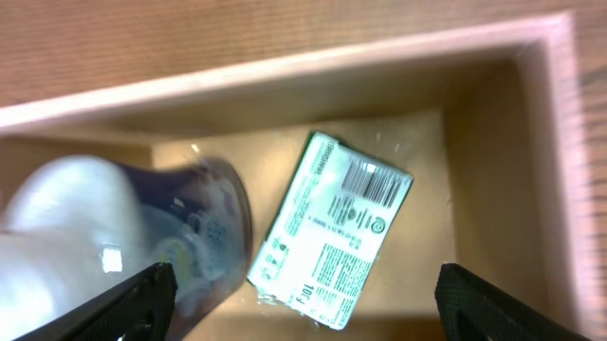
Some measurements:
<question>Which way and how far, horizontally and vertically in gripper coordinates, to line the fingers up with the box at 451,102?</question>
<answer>Right 7.7 cm; up 3.7 cm</answer>
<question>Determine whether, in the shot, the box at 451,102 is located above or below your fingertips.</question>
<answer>Above</answer>
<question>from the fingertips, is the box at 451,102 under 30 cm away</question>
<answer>Yep</answer>
